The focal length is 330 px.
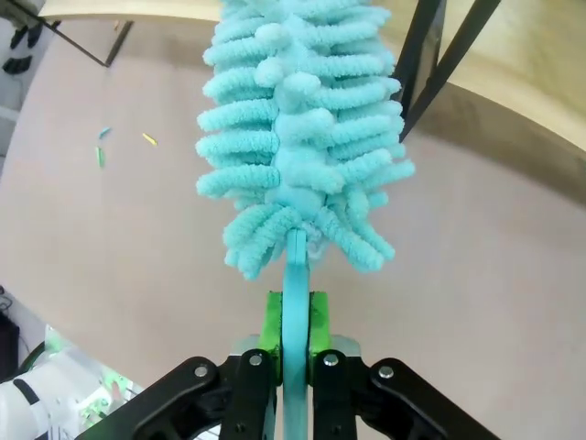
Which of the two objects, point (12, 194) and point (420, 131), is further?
point (12, 194)

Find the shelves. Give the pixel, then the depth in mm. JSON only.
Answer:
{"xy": [539, 55], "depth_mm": 186}

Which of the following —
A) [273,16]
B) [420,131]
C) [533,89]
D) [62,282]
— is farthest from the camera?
[62,282]

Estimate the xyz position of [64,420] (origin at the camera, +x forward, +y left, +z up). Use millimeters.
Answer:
(425, 420, -354)

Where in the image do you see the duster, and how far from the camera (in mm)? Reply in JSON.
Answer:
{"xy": [298, 118], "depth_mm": 99}

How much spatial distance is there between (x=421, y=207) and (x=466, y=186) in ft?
0.202

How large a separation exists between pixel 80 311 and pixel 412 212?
18.90 inches

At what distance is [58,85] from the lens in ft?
1.407

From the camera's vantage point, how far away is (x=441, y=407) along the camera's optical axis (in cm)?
7.6

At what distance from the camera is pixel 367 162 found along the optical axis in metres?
0.101

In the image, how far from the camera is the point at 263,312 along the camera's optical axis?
0.375 m

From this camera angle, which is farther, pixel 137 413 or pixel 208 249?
pixel 208 249

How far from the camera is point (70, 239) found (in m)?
0.417

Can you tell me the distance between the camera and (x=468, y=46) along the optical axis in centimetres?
16.9

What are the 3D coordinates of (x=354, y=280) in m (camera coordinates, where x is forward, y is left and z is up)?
(0.362, -0.068, -0.059)

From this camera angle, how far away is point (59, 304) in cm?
42.1

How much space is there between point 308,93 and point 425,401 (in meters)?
0.097

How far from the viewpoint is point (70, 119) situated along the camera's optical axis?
1.381 feet

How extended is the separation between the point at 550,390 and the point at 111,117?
737mm
